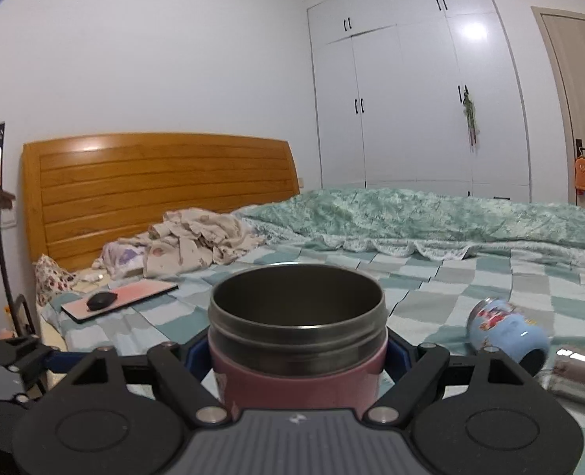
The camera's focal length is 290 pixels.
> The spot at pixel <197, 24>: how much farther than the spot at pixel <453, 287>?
About 0.95 m
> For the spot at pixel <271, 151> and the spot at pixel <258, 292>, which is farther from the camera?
The spot at pixel <271, 151>
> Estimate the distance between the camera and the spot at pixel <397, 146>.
About 2.10 m
